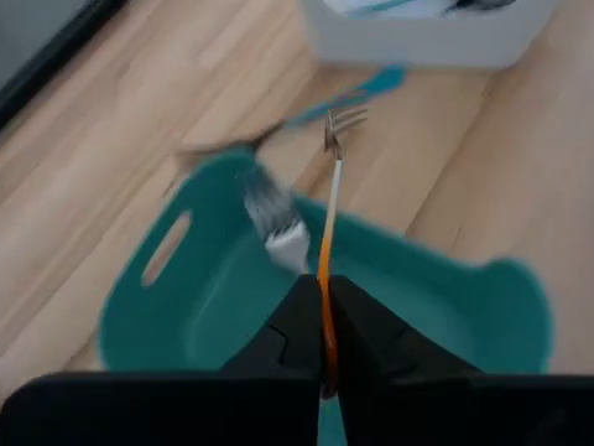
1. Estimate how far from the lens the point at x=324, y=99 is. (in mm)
Roughly 344 mm.
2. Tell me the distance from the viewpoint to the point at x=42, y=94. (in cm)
Roughly 39.3 cm.
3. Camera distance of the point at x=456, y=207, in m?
Roughly 0.290 m.
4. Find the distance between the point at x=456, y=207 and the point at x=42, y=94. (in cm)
Roughly 40.0 cm.
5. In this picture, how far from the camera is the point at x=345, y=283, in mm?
Roughly 98 mm.
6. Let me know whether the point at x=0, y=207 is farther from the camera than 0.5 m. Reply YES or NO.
NO.
